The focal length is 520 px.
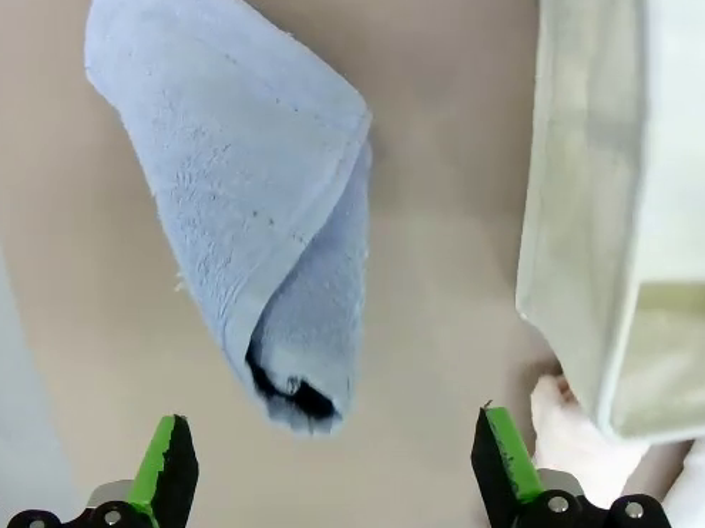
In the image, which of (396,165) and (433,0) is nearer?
(433,0)

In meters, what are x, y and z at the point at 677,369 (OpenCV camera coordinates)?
(0.185, 0.057, 0.248)

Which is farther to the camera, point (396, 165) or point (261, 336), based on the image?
point (396, 165)

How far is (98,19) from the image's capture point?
8.97 inches

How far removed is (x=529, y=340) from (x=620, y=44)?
8.82 inches

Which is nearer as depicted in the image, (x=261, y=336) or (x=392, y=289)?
(x=261, y=336)

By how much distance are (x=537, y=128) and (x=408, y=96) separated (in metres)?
0.079

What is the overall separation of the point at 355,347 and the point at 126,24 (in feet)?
0.627

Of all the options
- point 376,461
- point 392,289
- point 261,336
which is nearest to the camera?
point 261,336

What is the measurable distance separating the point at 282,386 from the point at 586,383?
0.515ft

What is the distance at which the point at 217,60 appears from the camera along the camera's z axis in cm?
21.0

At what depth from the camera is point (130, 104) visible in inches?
8.18

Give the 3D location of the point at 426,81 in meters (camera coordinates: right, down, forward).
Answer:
(0.043, -0.105, 0.284)

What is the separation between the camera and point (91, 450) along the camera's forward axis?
0.409 metres

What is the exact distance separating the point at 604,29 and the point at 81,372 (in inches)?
16.60

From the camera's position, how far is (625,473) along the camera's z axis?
0.323m

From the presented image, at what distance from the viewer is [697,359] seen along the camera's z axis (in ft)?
0.834

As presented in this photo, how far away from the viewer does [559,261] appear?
270mm

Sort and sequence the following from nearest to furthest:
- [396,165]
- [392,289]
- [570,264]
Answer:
[570,264] < [396,165] < [392,289]

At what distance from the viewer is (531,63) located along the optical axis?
10.96 inches

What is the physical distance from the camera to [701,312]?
32.2 centimetres

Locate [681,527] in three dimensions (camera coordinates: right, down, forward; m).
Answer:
(0.314, 0.241, 0.369)

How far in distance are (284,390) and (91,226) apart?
0.809 feet
